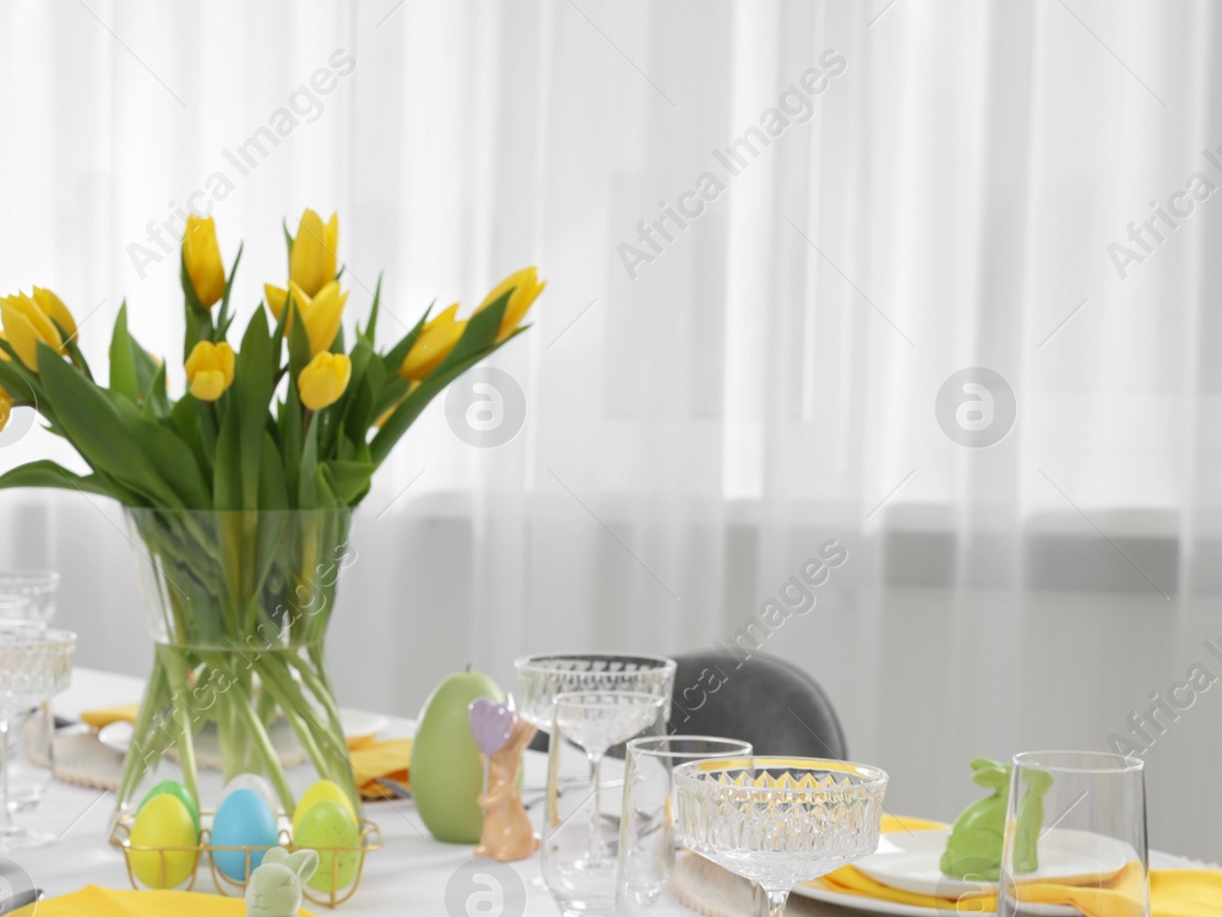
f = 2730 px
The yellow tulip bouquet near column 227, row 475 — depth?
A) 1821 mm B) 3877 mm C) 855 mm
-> A)
